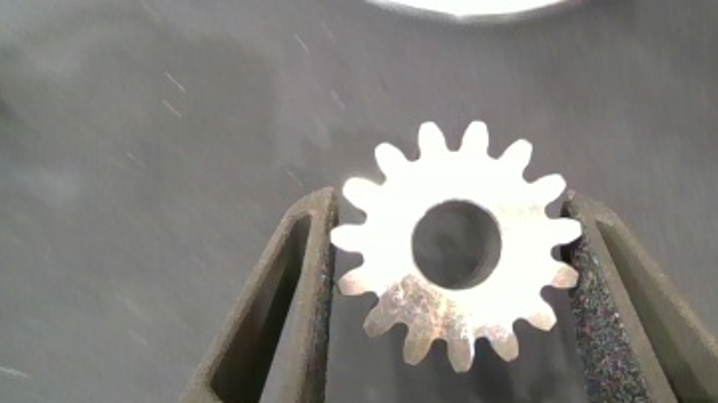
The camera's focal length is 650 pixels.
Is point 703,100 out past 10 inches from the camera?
No.
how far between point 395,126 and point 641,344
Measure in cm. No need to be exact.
About 10 centimetres.
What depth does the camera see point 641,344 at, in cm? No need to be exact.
About 8 centimetres.
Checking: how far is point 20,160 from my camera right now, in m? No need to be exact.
About 0.17 metres.
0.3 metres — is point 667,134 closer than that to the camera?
Yes.
